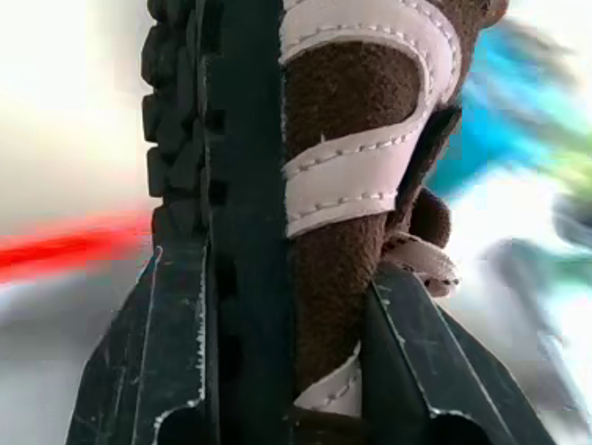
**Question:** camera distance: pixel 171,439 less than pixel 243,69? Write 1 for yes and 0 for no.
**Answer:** 1

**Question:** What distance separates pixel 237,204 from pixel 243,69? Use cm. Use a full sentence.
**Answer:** The segment joining pixel 237,204 and pixel 243,69 has a length of 2.1cm.

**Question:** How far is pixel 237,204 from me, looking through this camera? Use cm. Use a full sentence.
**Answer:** From where the picture was taken, pixel 237,204 is about 9.3cm away.

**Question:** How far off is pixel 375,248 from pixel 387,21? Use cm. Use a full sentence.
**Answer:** The distance separating pixel 387,21 and pixel 375,248 is roughly 3.4cm.

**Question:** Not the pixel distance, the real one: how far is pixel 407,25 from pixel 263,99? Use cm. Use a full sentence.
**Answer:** Pixel 407,25 and pixel 263,99 sit about 2.4cm from each other.

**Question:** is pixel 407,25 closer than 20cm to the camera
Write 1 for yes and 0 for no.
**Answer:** 1

